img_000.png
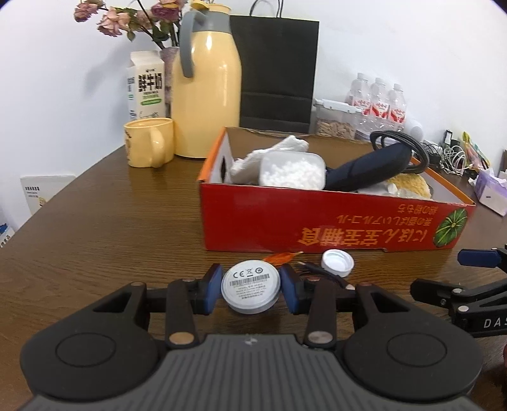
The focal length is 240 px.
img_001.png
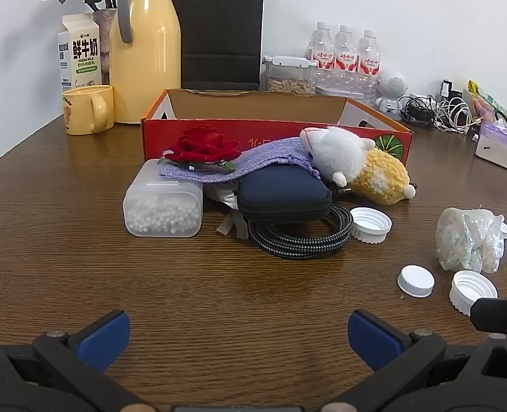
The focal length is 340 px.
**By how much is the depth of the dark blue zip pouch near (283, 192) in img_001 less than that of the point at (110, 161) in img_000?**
16.5cm

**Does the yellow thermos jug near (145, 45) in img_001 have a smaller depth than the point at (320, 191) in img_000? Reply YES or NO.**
NO

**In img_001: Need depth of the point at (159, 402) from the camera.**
14.8cm

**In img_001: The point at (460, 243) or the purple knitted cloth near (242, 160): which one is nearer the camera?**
The point at (460, 243)

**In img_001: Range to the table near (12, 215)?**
29.7cm

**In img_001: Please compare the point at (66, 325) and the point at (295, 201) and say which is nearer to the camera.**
The point at (66, 325)

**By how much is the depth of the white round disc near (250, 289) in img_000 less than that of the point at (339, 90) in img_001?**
61.9cm

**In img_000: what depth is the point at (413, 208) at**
19.4cm

